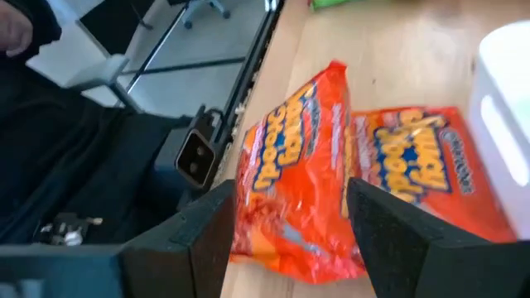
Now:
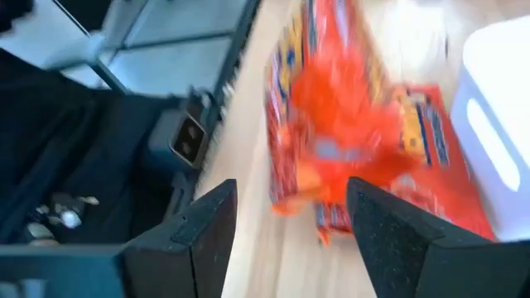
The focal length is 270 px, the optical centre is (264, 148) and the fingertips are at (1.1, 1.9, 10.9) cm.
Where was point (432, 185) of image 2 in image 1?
[453, 214]
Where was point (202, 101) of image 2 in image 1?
[213, 120]
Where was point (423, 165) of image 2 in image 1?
[442, 192]
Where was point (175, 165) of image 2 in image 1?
[181, 186]
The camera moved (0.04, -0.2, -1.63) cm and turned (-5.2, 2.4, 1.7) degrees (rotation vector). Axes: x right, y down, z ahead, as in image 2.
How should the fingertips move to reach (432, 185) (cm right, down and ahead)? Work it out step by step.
In image 1: (453, 214)
Lens distortion: small
Without the rotation = (453, 214) rotated by (5.2, -2.4, -1.7) degrees = (435, 182)
Shift in x = 435 - 432 = 3 px, too small to triangulate
Estimated depth ≈ 18.1 cm
Right of the camera ≈ 11.4 cm
Down from the camera ≈ 2.6 cm
Offset = (right, down, depth) - fingertips = (11.4, 2.6, 18.1) - (1.1, 1.9, 10.9) = (10.3, 0.7, 7.2) cm
Would closing now pinch that exact spot? no
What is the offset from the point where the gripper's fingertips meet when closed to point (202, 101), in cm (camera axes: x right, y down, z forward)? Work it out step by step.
In image 1: (213, 120)
Lens distortion: small
Without the rotation = (213, 120) rotated by (5.2, -2.4, -1.7) degrees = (199, 96)
Shift in y = 96 - 101 = -5 px, too small to triangulate
Estimated depth ≈ 30.8 cm
Right of the camera = (x - centre x) * depth / focal length = (202 - 264) * 30.8 / 270 = -7.1 cm
Down from the camera = (y - centre y) * depth / focal length = (101 - 148) * 30.8 / 270 = -5.4 cm
Offset = (right, down, depth) - fingertips = (-7.1, -5.4, 30.8) - (1.1, 1.9, 10.9) = (-8.2, -7.3, 19.9) cm
Would closing now pinch that exact spot? no
